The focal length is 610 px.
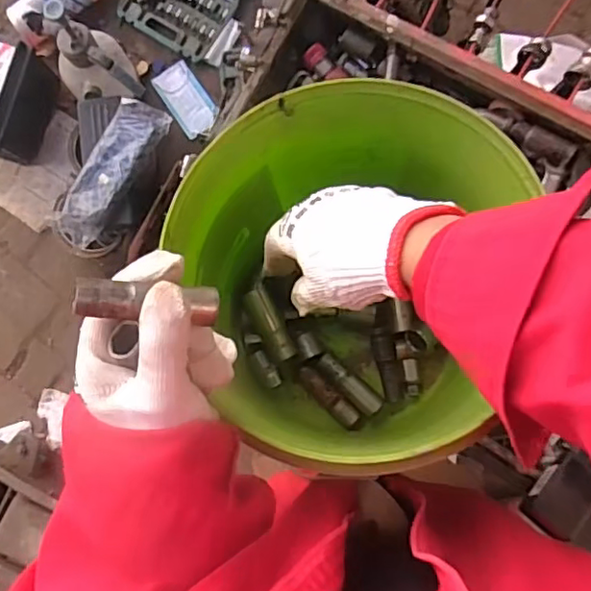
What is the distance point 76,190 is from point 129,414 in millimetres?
951

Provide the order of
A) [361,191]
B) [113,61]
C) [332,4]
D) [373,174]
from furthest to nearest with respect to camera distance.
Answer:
[113,61]
[332,4]
[373,174]
[361,191]

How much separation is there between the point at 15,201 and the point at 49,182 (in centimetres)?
9.0

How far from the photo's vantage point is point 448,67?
2.185ft

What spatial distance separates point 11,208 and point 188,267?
1.08 meters

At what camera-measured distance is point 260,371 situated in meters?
0.61

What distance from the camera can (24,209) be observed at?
136.7 centimetres

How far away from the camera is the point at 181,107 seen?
1383 millimetres

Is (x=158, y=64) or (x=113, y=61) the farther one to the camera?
(x=158, y=64)

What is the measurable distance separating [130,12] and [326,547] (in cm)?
131.3

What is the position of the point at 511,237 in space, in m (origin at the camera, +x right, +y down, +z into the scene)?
(0.099, -0.027, 0.293)

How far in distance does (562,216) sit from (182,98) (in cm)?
122.6

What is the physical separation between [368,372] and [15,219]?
107.6 centimetres

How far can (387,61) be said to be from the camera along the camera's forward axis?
2.268 ft

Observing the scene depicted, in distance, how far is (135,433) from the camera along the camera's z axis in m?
0.32

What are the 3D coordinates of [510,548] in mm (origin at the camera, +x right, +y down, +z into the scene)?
(135, 160, 399)

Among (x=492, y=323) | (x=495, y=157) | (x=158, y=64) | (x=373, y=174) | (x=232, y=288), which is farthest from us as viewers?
(x=158, y=64)

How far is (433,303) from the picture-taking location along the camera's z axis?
1.012ft

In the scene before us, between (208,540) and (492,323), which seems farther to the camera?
(208,540)

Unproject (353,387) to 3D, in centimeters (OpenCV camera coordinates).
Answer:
(5.5, 9.1, 60.5)

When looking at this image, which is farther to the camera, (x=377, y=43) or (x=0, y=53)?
(x=0, y=53)

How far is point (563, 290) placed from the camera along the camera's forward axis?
0.28m

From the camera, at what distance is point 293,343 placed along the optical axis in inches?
24.11
